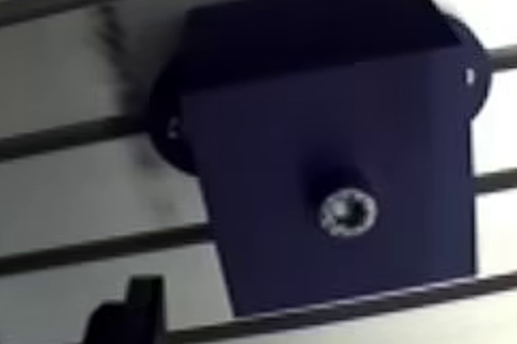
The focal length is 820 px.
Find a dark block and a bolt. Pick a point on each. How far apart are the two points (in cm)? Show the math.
Dark block: pixel (327, 110), depth: about 20.8 cm
Bolt: pixel (342, 210), depth: about 22.1 cm
Offset in the image plane: about 2.6 cm
Depth offset = 22.1 - 20.8 = 1.3 cm
Distance = sqrt(offset in the image plane^2 + depth offset^2) = sqrt(2.6^2 + 1.3^2) = 2.9 cm
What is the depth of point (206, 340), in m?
0.345
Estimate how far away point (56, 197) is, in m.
0.305
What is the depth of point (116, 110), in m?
0.285
